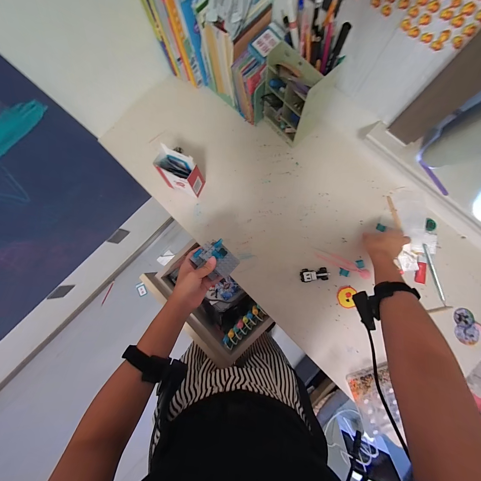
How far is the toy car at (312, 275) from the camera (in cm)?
55.2
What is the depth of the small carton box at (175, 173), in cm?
56.2
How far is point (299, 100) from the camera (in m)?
0.462
